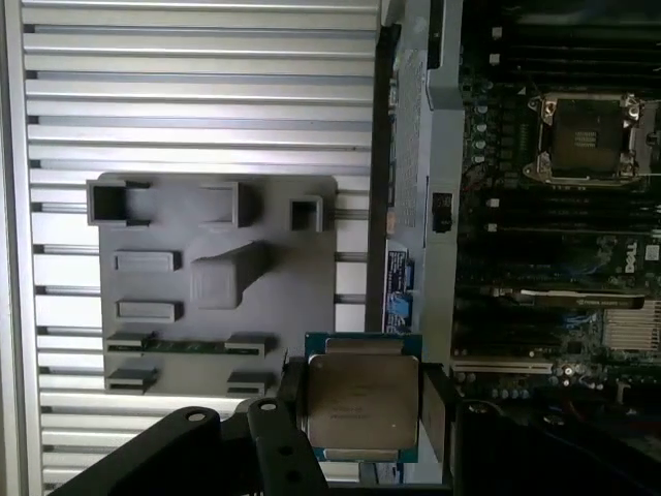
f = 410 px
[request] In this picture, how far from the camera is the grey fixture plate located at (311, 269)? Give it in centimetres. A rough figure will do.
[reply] I'd say 38 cm.
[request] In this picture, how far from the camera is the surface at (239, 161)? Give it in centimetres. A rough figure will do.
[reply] I'd say 37 cm.
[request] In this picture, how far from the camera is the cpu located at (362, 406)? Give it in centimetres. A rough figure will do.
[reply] I'd say 16 cm.
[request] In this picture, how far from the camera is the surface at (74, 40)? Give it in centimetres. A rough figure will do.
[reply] I'd say 36 cm.
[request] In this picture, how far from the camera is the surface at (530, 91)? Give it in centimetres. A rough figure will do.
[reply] I'd say 34 cm.
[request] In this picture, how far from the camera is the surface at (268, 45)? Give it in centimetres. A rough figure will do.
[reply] I'd say 36 cm.
